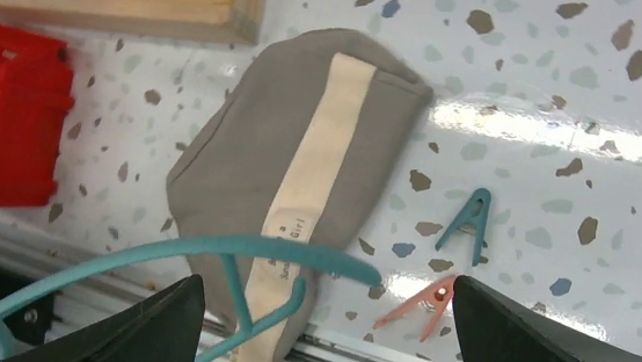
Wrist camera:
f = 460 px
- left or right from the jaws to the orange clip near [439, 294]: Right.
- distance, fingertips to the teal clip near [473, 216]: 22.8 centimetres.
- remaining stroke from the gripper tips to the orange clip near [439, 294]: 11.5 centimetres.
